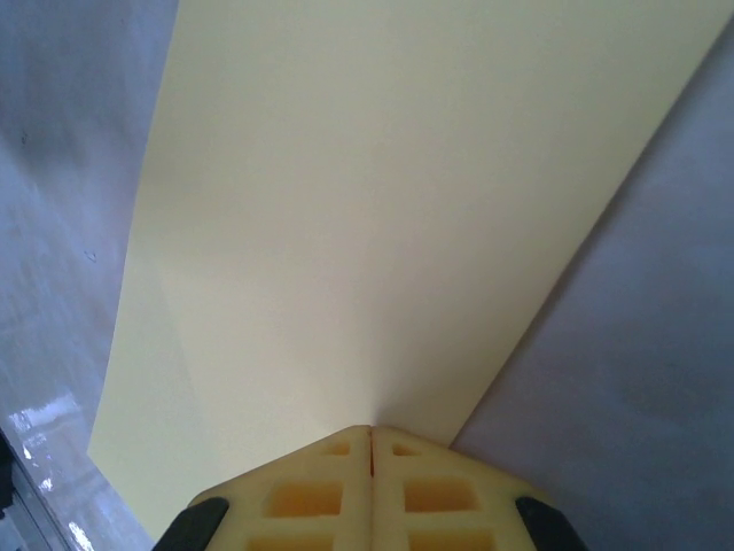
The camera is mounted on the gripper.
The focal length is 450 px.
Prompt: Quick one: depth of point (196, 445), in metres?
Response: 0.138

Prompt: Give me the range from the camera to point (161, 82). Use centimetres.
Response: 11.3

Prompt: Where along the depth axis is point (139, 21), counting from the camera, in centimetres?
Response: 11.3

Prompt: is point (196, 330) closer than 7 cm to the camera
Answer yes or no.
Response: No

